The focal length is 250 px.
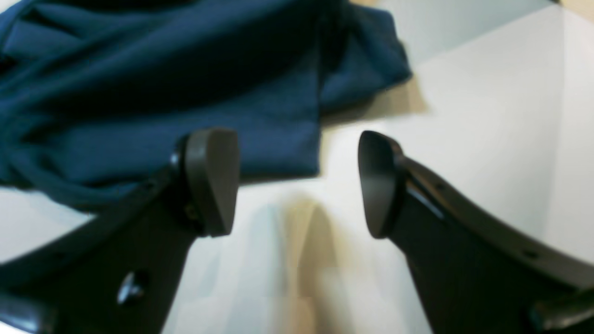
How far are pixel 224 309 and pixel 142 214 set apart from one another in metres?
0.089

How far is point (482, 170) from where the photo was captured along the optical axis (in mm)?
159

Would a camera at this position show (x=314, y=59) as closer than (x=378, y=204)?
No

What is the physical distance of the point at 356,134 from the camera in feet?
0.534

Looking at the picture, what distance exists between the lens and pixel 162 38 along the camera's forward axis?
0.448 feet

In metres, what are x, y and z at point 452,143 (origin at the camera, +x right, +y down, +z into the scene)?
(0.100, -0.015, 0.164)

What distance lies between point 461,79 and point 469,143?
0.160 ft

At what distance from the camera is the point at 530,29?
7.69 inches

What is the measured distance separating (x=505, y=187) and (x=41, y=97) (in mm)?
272

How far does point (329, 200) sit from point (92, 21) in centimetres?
18.2

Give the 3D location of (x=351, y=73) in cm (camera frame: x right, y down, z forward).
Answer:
(3.3, -5.9, 15.9)

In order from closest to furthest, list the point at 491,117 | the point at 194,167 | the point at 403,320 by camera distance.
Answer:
the point at 194,167
the point at 403,320
the point at 491,117

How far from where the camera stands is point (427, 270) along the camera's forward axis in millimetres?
72

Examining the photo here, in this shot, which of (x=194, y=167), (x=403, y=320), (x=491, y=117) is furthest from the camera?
(x=491, y=117)

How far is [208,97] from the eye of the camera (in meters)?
0.157

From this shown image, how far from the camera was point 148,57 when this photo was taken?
0.449ft

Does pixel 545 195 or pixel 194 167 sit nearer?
pixel 194 167

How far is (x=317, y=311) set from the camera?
0.434 ft

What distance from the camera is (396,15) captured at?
19.3cm

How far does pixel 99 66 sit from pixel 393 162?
0.512ft

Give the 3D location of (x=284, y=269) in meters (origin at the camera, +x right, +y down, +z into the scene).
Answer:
(-0.007, 0.055, 0.137)

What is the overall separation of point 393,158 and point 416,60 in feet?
0.447
